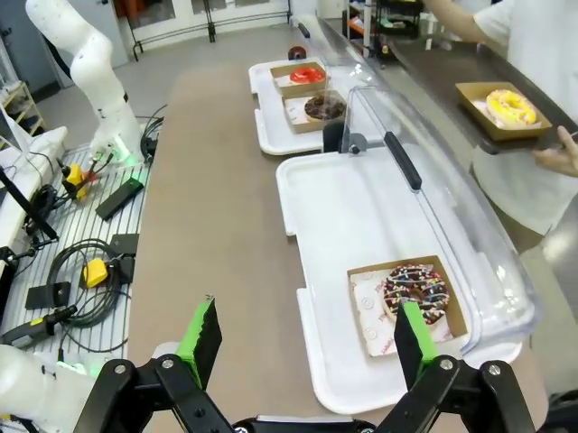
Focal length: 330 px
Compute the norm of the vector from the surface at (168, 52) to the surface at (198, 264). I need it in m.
3.907 m
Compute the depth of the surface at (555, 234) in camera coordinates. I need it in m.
1.452 m
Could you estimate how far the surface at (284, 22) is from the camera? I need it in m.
3.736 m
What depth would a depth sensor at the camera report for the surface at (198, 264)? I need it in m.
0.521 m
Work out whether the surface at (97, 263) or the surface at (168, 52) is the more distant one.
The surface at (168, 52)
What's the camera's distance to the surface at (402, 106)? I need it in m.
0.447 m
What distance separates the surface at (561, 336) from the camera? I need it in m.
1.111 m
